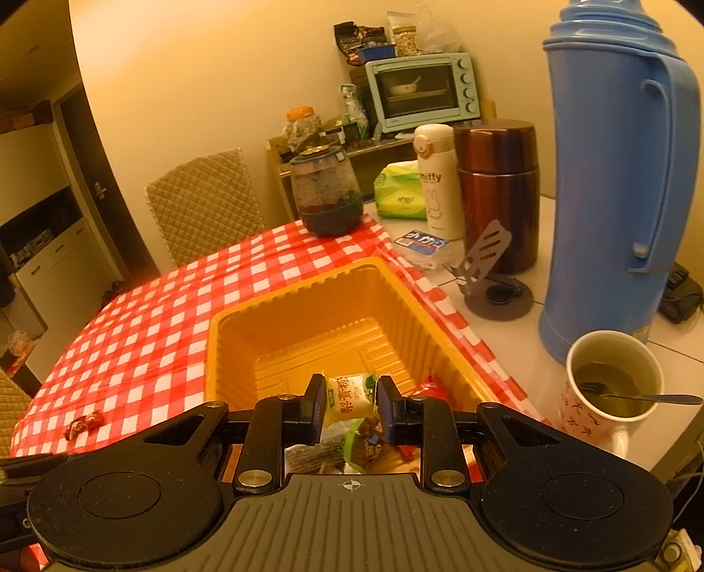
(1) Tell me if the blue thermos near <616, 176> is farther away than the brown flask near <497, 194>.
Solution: no
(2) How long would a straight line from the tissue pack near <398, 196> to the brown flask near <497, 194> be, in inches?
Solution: roughly 10.8 in
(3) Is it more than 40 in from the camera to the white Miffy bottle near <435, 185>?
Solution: no
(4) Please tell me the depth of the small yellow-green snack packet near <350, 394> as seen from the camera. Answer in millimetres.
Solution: roughly 131 mm
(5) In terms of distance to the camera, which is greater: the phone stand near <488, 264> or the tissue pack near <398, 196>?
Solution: the tissue pack
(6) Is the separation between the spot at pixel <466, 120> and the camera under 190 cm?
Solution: yes
